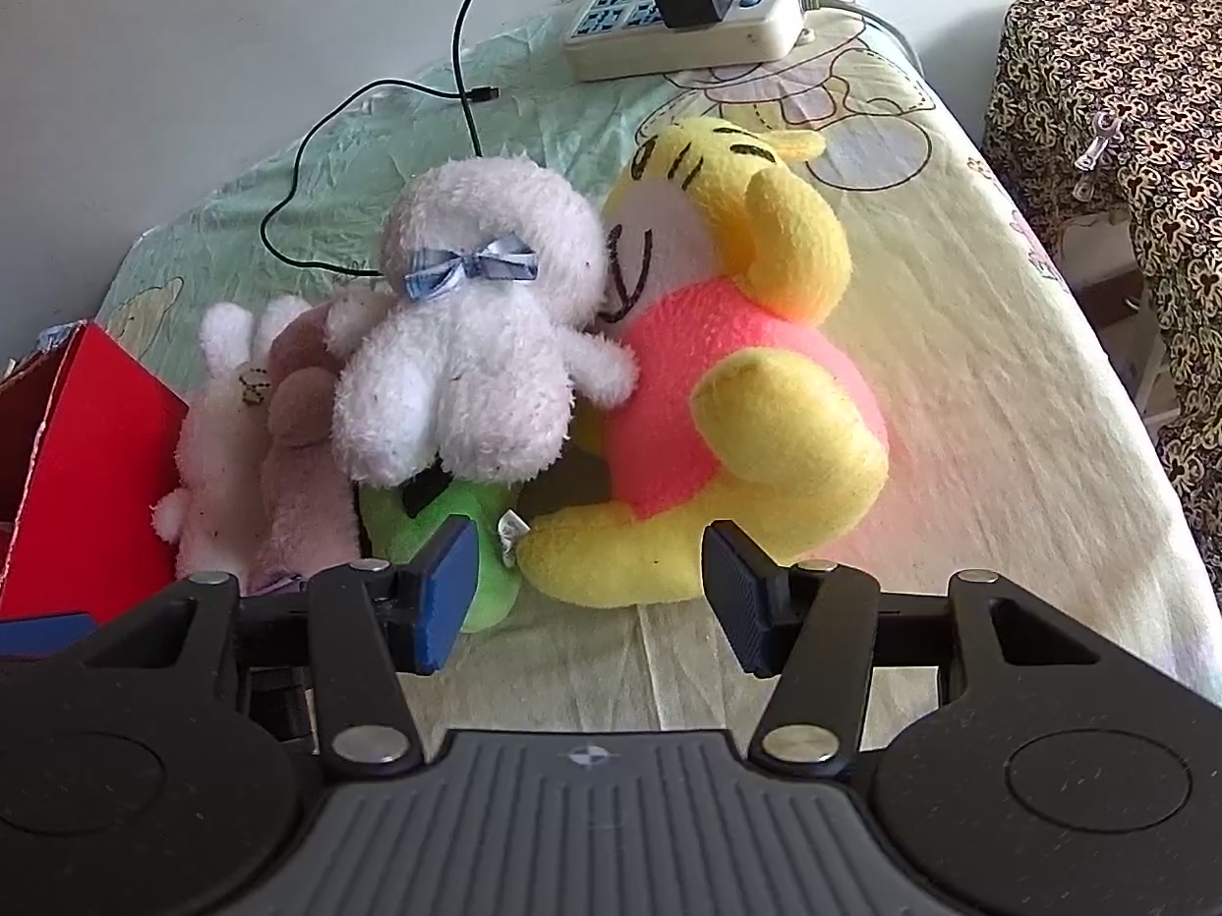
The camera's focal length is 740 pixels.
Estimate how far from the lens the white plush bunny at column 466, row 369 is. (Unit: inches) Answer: about 7.9 in
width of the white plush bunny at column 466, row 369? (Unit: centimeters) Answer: about 8.9 cm
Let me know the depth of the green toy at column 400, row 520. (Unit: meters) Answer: about 0.237 m
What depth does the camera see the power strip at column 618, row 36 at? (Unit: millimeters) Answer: about 453 mm
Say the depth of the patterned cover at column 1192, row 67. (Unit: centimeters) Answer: about 42.9 cm
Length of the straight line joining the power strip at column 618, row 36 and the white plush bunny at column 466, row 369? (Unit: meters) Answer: about 0.334 m
